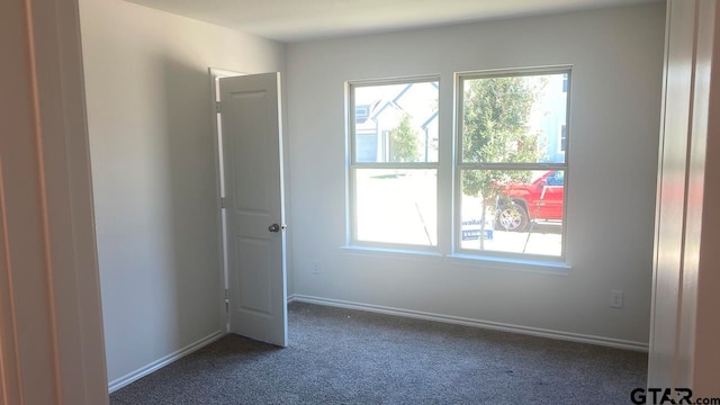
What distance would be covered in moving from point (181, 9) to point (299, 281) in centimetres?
267

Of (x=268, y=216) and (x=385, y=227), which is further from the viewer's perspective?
(x=385, y=227)

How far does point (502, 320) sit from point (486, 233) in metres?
0.72

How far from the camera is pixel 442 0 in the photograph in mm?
3154

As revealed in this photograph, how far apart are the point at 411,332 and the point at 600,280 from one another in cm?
151

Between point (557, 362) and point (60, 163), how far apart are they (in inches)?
138

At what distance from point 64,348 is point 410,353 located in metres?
3.18

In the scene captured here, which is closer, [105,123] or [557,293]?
[105,123]

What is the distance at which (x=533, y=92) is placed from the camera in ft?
12.3

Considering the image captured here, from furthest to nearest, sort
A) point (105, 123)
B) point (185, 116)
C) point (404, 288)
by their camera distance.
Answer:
point (404, 288)
point (185, 116)
point (105, 123)

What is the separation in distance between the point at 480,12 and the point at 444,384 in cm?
260

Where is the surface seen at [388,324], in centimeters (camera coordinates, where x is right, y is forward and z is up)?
(25, 413, -105)

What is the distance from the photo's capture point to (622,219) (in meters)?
3.49

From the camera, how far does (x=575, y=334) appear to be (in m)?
3.71

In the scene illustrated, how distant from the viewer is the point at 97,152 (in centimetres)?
291

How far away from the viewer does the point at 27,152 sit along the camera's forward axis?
545 mm

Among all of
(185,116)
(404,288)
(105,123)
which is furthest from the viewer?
(404,288)

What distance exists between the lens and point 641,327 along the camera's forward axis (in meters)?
3.51

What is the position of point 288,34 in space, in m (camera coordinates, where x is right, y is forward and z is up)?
(-0.62, 4.13, 1.45)

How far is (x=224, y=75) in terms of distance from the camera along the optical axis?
3797mm

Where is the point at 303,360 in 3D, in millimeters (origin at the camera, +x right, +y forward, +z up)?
(-409, 3443, -1137)

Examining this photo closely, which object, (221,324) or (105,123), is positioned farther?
(221,324)

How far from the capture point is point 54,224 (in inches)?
22.8
